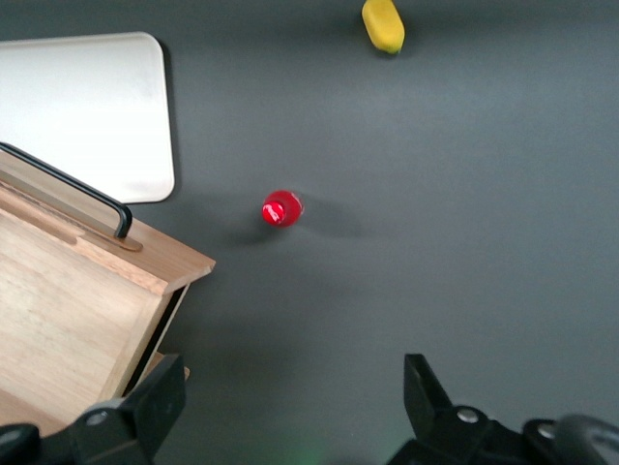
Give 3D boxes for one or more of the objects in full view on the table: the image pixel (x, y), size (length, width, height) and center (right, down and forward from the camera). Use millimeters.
- red bottle: [281, 208]; [47, 40, 194]; [-32, -37, 534] mm

